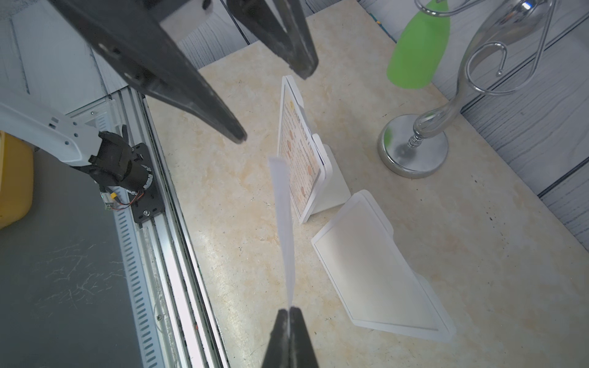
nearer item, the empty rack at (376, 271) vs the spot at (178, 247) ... the empty rack at (376, 271)
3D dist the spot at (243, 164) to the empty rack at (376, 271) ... 369 mm
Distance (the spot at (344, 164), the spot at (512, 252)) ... 359 mm
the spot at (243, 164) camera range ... 507 mm
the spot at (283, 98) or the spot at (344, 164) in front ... the spot at (283, 98)
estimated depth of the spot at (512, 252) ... 399 mm
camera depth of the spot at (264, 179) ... 490 mm
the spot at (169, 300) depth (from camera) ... 427 mm
